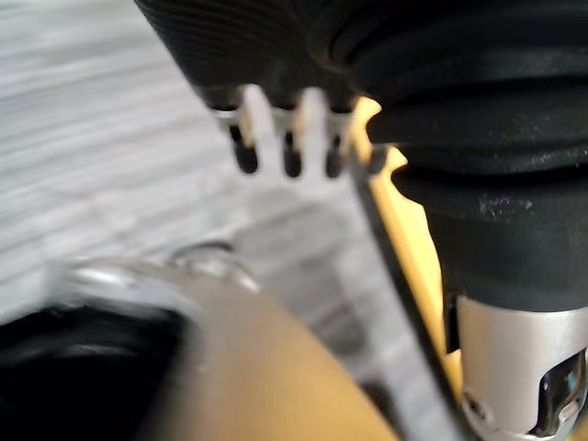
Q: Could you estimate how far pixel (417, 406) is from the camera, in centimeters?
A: That's 65.4 cm.
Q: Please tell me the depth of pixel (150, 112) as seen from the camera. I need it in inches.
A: Pixel (150, 112) sits about 21.3 in away.
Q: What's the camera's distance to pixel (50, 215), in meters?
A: Maybe 0.487 m.
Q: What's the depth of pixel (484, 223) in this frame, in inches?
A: The camera is 2.6 in from pixel (484, 223).
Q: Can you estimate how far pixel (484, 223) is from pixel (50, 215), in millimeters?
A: About 641 mm apart.
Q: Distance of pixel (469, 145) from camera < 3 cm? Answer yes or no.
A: no
